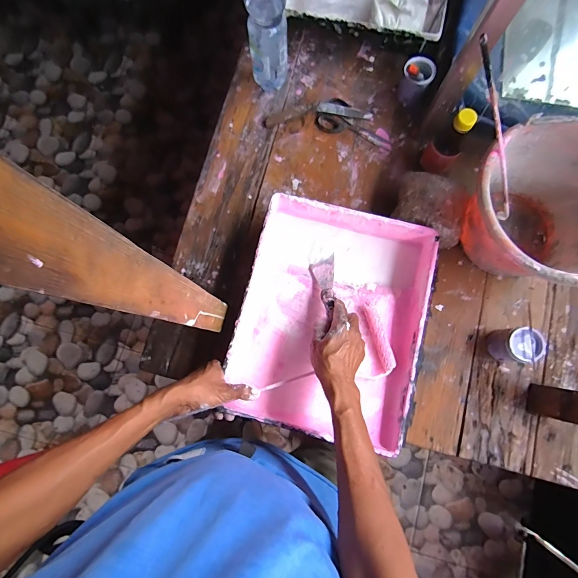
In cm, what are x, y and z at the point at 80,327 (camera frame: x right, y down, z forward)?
(-82.4, 15.3, 135.5)

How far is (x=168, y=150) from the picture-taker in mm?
1502

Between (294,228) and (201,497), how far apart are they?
0.43 m

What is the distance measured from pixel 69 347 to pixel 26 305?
0.824 ft

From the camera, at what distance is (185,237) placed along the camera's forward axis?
639 mm

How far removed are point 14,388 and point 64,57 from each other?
1518mm

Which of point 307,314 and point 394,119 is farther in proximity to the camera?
point 394,119

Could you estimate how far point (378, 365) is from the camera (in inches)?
21.32

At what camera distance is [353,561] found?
1.104ft

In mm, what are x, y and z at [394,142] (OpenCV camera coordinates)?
(206, -286, 669)

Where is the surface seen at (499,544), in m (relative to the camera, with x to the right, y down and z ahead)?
(0.740, 0.896, 1.201)

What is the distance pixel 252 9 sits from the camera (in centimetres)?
56.1

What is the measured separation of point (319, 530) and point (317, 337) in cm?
22.3

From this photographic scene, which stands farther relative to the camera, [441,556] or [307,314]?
[441,556]

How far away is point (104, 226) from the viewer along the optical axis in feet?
0.62

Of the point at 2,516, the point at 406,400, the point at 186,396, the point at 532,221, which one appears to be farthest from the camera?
the point at 532,221

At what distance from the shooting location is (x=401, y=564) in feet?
1.05

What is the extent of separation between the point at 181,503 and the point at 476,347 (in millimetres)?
528

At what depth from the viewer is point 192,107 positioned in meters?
1.50

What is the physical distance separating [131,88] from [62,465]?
1.69 meters

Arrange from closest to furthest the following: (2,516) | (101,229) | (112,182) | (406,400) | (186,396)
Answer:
(101,229)
(2,516)
(186,396)
(406,400)
(112,182)

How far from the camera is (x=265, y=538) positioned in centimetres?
27.6

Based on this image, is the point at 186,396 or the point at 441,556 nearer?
the point at 186,396
